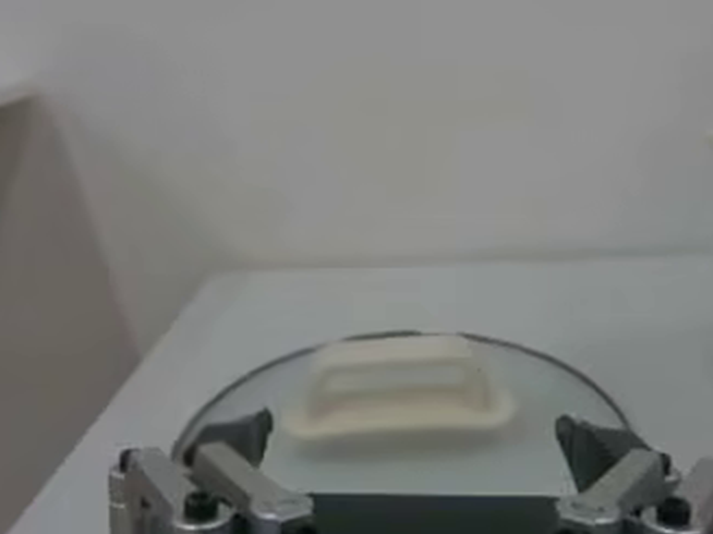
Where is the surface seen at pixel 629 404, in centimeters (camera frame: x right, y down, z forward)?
(17.9, 9.0, 46.4)

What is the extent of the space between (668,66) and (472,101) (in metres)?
0.179

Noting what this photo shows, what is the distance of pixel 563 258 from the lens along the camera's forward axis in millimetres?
703

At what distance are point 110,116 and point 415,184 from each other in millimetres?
310

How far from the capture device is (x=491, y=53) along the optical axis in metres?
0.648

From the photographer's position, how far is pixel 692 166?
65.9 cm

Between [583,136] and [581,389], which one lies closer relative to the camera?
[581,389]

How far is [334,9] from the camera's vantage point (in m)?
0.654

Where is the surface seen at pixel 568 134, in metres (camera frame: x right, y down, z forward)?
(0.200, -0.125, 0.664)

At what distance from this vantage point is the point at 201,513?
0.145 metres

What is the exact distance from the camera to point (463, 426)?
412 millimetres

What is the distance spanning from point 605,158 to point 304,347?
1.098ft

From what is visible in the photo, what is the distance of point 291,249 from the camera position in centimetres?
74.1

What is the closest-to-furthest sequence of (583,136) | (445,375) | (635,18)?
(445,375), (635,18), (583,136)

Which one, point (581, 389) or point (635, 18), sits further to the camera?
point (635, 18)

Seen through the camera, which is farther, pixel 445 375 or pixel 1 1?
pixel 1 1

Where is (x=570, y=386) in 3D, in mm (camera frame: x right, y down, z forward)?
(147, 82, 489)

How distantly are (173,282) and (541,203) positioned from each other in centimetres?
39.2

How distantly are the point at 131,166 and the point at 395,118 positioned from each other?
27.3 cm

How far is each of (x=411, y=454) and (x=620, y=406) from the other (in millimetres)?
143

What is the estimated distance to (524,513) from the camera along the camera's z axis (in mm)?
152

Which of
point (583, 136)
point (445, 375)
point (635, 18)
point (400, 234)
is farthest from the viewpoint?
point (400, 234)

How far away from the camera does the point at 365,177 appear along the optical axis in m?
0.705
